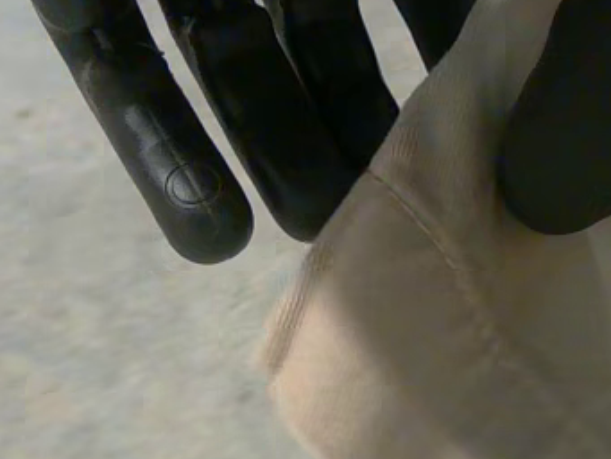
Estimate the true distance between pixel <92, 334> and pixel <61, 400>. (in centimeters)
4 centimeters
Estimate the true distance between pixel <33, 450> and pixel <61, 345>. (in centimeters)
7 centimeters
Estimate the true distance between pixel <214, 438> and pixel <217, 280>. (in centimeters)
10 centimeters
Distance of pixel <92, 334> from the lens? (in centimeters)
46 centimeters
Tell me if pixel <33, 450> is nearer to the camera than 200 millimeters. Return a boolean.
false
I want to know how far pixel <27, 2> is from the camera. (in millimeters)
475 millimeters
